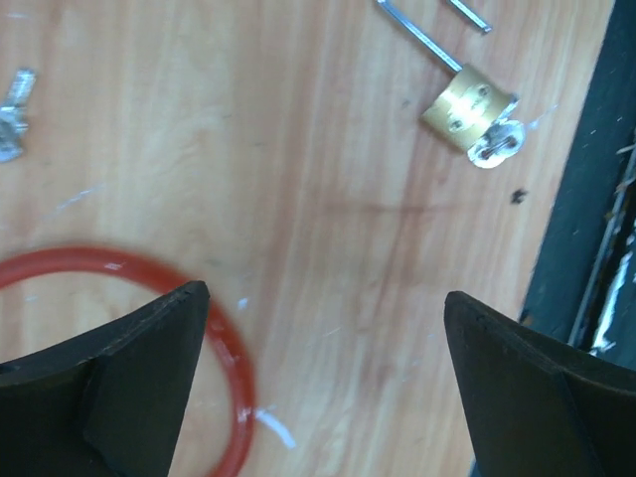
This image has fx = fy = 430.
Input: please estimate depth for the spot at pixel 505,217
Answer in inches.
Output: Close to 7.9 inches.
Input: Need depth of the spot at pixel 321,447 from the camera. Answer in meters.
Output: Maybe 0.235 meters.
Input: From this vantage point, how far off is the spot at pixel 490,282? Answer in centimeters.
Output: Around 20.7 centimeters.
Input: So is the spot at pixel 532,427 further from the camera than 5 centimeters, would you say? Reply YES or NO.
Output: YES
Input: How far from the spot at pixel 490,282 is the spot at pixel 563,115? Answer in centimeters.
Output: My estimate is 8.3 centimeters.
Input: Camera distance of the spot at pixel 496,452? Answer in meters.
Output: About 0.100 meters from the camera.
